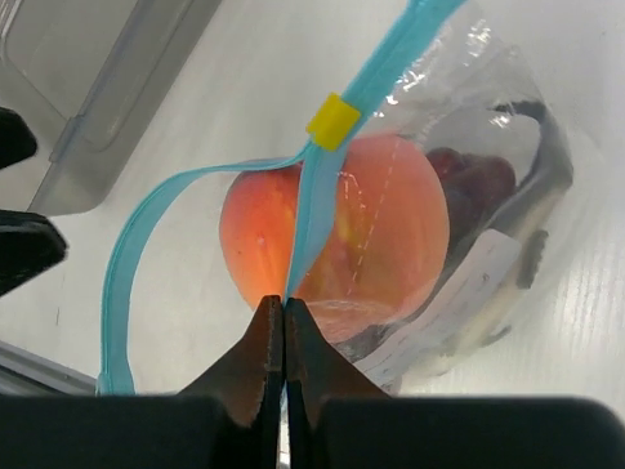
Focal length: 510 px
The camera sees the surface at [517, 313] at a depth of 29.0 centimetres.
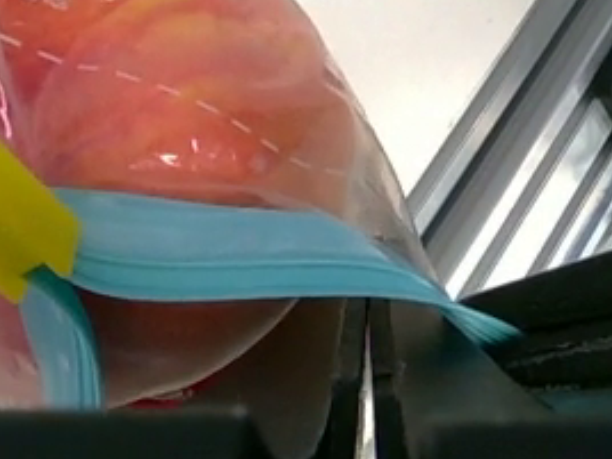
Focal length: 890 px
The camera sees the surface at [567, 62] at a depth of 39.2 centimetres.
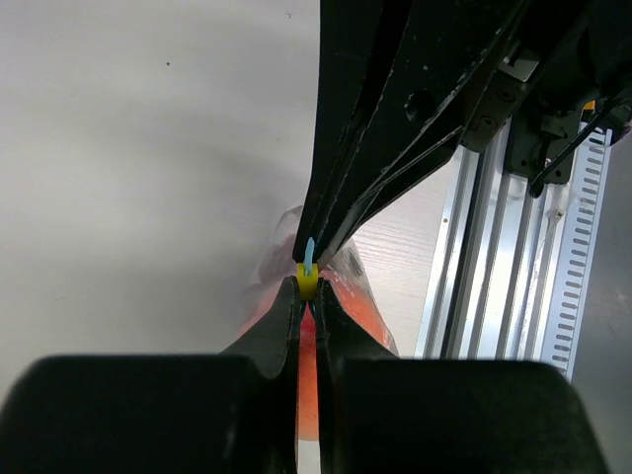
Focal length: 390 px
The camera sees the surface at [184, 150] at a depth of 33.6 centimetres.
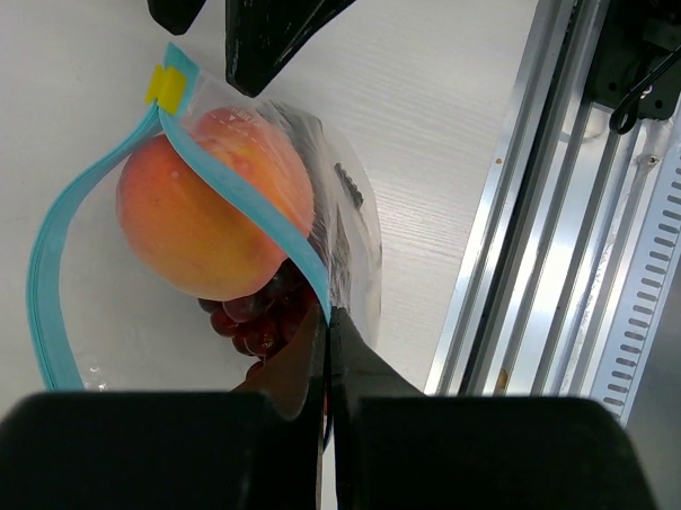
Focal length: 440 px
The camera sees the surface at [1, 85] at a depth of 27.6 centimetres.
